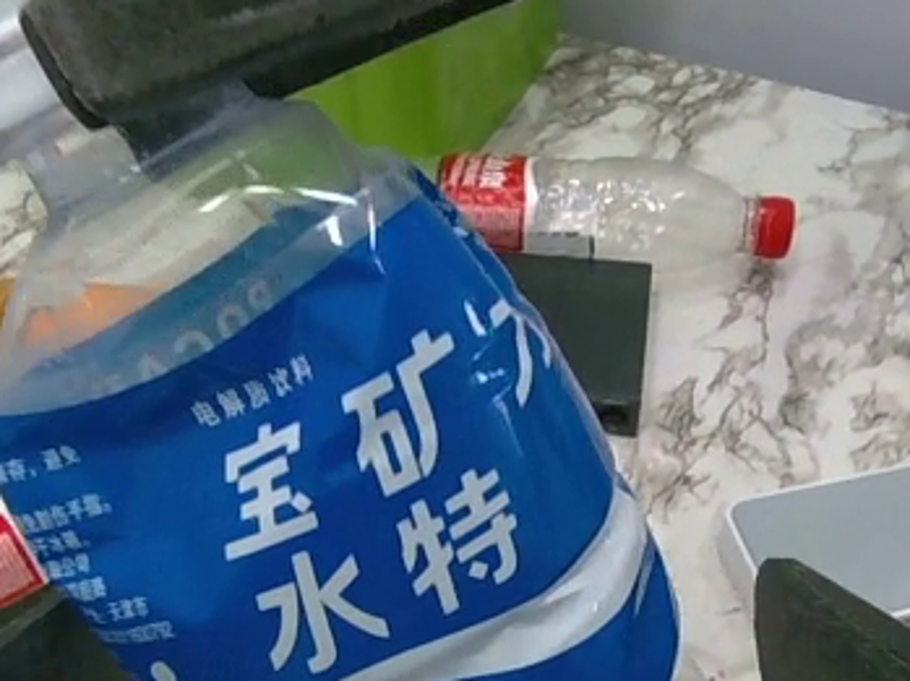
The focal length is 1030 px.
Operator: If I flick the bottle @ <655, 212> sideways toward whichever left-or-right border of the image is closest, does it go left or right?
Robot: right
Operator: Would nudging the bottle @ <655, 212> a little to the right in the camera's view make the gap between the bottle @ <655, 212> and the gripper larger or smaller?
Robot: larger
